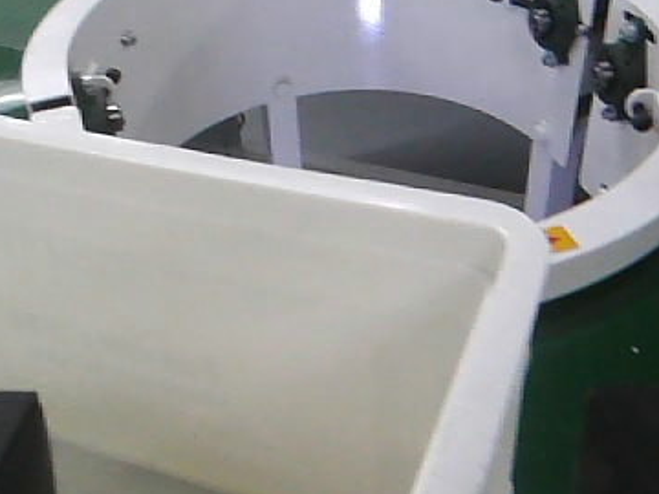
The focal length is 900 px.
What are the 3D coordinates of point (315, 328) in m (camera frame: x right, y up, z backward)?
(-0.006, -0.035, -0.393)

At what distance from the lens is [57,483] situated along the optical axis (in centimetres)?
50.8

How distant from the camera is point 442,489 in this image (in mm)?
255

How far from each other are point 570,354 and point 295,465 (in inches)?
8.36

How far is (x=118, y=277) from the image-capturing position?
42.1 cm

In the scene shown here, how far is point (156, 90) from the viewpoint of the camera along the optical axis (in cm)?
99.7

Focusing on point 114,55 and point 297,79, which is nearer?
point 114,55

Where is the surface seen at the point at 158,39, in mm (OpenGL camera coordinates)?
(-188, 229, -995)

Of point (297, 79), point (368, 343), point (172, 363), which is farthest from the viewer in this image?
point (297, 79)

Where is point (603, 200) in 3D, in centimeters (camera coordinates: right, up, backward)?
(18.8, 3.2, -63.1)

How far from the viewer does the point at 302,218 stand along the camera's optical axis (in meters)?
0.356

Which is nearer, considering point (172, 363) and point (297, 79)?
point (172, 363)

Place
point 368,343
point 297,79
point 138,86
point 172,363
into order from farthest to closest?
point 297,79 > point 138,86 > point 172,363 > point 368,343

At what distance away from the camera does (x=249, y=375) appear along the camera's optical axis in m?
0.432

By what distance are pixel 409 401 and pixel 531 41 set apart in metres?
0.705

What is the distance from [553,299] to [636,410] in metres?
0.514

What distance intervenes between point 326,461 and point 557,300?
0.234 m

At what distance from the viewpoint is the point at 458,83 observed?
110.1cm

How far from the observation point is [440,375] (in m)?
0.379

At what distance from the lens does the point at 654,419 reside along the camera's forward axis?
0.111 m

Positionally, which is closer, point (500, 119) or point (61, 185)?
point (61, 185)

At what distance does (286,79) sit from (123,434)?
2.390 ft

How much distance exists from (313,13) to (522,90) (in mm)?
267
